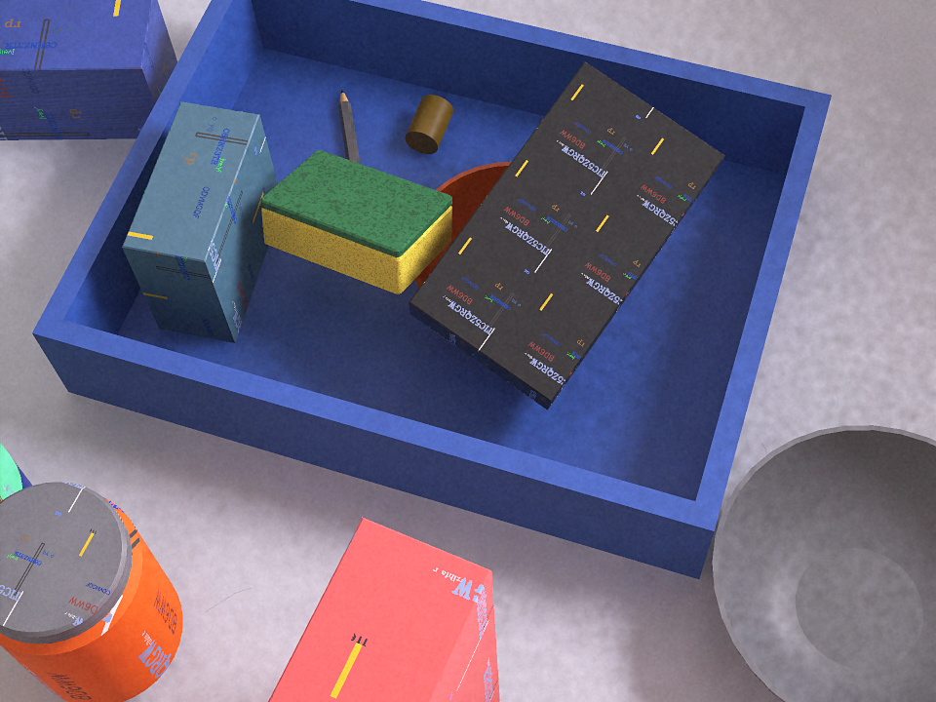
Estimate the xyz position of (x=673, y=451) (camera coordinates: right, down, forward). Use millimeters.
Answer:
(122, 60, 859)

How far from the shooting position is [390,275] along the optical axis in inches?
32.88

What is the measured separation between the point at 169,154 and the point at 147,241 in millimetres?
61

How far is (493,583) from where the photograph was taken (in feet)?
2.714

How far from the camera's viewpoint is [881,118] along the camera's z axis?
0.973 meters

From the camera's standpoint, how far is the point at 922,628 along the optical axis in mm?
802

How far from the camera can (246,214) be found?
2.882ft

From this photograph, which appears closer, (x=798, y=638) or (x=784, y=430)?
(x=798, y=638)

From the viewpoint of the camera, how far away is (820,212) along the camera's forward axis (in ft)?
3.081

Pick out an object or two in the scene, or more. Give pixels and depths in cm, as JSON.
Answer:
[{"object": "sponge", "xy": [357, 220], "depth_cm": 84.1}]

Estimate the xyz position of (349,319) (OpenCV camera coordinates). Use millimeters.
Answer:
(-75, -20, 910)

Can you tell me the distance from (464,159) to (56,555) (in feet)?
1.297

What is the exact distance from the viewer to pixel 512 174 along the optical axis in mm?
834

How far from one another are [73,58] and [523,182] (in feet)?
1.027

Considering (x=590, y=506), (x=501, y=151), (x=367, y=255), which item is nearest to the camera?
(x=590, y=506)

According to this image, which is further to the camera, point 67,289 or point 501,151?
point 501,151

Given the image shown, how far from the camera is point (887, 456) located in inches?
32.02

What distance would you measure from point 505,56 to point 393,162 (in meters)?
0.103
